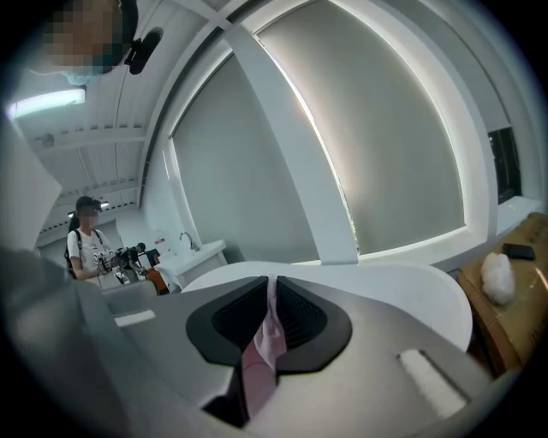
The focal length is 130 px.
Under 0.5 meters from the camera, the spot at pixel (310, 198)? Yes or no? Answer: no
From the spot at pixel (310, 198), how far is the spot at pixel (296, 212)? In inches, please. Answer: Approximately 9.0 inches.
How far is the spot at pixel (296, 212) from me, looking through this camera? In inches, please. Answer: That's 33.8 inches.
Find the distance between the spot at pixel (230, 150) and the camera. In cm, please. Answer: I'd estimate 99.2 centimeters.
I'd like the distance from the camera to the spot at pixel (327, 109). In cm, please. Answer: The camera is 59.6 centimeters from the spot at pixel (327, 109).
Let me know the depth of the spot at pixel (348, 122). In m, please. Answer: Roughly 0.571 meters from the viewpoint.
